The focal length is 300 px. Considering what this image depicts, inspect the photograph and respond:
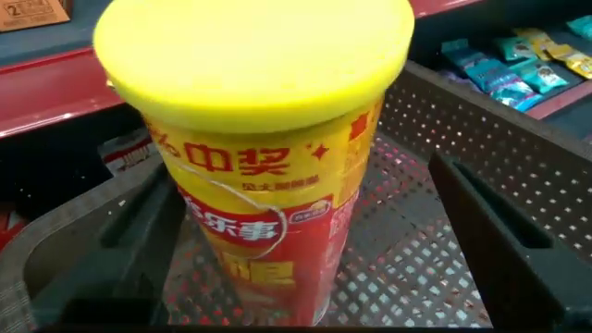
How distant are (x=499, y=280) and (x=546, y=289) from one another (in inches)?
0.66

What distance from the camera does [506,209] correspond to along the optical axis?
0.089 meters

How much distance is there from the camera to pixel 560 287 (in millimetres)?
66

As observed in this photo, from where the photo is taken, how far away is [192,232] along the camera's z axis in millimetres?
281

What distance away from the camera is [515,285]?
0.248ft

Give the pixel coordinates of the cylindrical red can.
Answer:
(268, 185)

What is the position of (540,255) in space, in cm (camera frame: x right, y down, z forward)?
(6.0, 2.2, 7.3)

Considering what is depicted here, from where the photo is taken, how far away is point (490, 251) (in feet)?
0.280

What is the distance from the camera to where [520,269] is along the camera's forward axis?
7.4 centimetres

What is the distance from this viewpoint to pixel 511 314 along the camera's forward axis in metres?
0.077

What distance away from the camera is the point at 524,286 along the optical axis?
0.073 m

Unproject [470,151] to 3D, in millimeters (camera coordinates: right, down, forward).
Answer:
(164, -14, 282)
